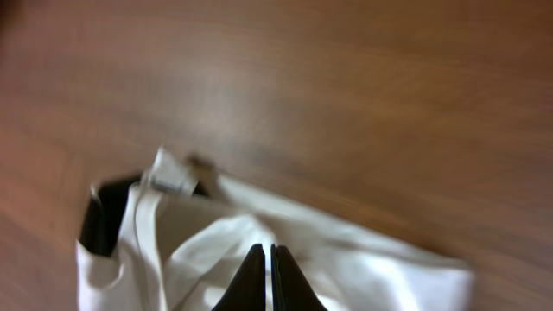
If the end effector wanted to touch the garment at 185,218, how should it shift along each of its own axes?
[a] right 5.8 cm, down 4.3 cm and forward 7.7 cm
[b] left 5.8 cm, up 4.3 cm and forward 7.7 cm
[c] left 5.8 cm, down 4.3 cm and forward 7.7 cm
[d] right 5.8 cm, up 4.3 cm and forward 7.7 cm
[c]
